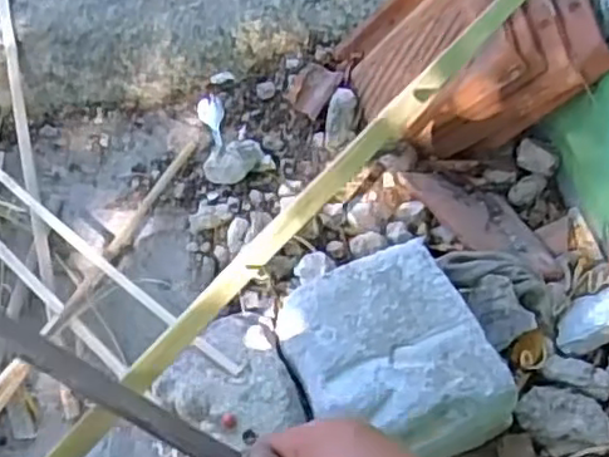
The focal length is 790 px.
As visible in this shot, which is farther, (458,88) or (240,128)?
(240,128)

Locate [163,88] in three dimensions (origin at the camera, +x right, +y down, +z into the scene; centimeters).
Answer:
(-20.4, -20.3, 114.0)

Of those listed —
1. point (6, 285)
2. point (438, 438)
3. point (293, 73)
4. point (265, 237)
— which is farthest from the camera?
point (293, 73)

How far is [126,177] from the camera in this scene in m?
1.064

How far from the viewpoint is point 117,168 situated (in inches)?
42.23

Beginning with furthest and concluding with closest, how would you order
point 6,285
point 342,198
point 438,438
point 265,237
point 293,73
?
1. point 293,73
2. point 342,198
3. point 6,285
4. point 438,438
5. point 265,237

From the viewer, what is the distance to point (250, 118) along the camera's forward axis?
112.1 centimetres

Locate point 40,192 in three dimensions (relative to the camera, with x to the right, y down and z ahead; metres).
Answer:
(-0.344, -0.047, 1.020)

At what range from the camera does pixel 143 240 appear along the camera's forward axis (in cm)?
100.8

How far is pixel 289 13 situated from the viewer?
1.186 metres

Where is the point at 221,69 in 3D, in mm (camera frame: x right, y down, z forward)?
(-122, -234, 1160)

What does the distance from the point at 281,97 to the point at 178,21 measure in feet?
0.632

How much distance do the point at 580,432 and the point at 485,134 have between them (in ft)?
1.348

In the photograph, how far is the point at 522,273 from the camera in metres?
0.917

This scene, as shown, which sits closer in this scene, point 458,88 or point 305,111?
point 458,88

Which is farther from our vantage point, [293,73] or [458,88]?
[293,73]

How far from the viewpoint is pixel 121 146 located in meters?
1.098

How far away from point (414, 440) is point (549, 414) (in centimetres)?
15.3

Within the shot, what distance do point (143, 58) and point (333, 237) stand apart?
398mm

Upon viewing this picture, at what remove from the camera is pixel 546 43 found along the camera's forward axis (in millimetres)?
944

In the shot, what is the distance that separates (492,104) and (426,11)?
16.0cm

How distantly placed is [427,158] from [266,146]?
8.71 inches

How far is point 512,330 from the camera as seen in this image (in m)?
0.882
